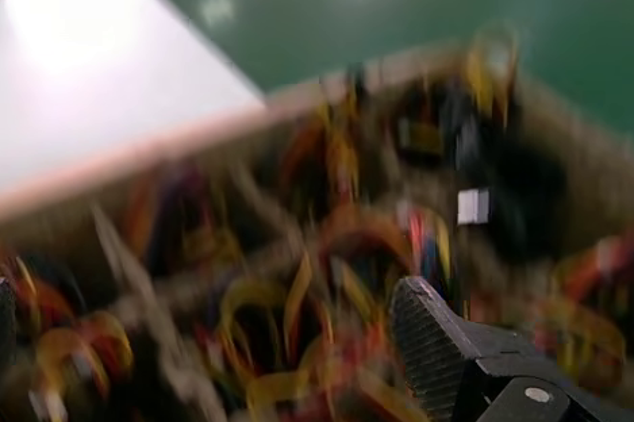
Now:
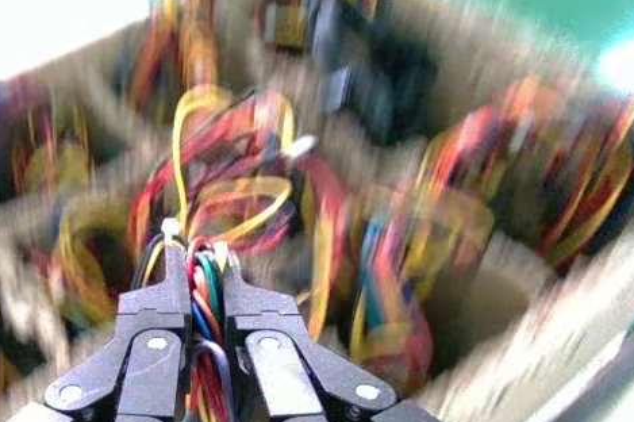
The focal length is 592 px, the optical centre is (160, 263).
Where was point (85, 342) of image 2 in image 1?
[239, 414]
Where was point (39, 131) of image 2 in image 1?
[197, 215]
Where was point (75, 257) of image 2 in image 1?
[231, 333]
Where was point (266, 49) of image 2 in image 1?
[400, 158]
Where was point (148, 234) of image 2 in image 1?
[297, 323]
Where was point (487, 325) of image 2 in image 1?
out of view
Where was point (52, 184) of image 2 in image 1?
[204, 263]
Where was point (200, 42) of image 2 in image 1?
[345, 149]
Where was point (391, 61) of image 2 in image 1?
[516, 180]
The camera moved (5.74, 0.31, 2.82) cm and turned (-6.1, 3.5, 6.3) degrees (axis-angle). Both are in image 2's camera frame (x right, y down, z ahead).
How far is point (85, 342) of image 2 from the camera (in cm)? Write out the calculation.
Same point in image 1: (239, 414)
Lens distortion: small
With the camera's turn undone = (239, 414) rotated by (6.1, -3.5, -6.3) degrees = (213, 340)
Shift in x = 213 - 85 = 128 px
Pixels from centre = 213 - 160 = 53 px
Depth = (focal length * move right - pixels from centre * move ahead) / shift = (592 * 5.74 - 53 * 2.82) / 128 = (3398.08 - 149.46) / 128 = 3248.62 / 128 = 25.4 cm
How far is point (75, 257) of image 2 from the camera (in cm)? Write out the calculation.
Same point in image 1: (231, 333)
Lens distortion: small
With the camera's turn undone = (231, 333) rotated by (6.1, -3.5, -6.3) degrees = (198, 263)
Shift in x = 198 - 75 = 123 px
Pixels from centre = 198 - 160 = 38 px
Depth = (focal length * move right - pixels from centre * move ahead) / shift = (592 * 5.74 - 38 * 2.82) / 123 = (3398.08 - 107.16) / 123 = 3290.92 / 123 = 26.8 cm
